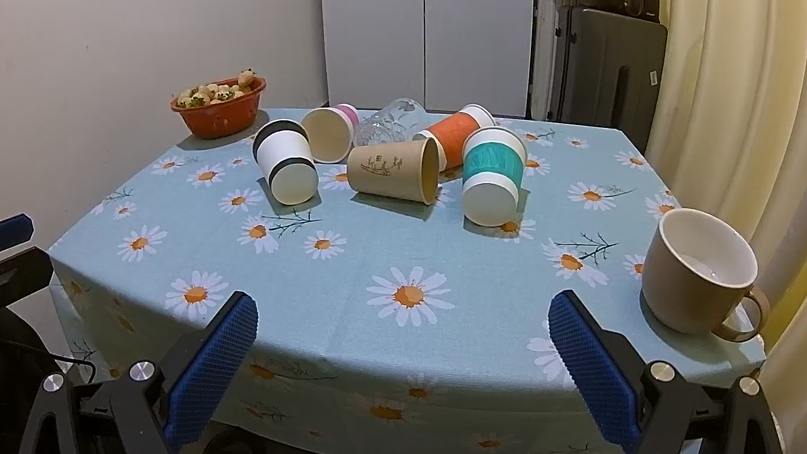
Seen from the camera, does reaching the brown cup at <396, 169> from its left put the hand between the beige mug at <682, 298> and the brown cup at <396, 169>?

no

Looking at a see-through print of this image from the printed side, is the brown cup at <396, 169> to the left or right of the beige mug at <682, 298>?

left

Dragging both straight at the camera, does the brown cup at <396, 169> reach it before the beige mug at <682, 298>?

no

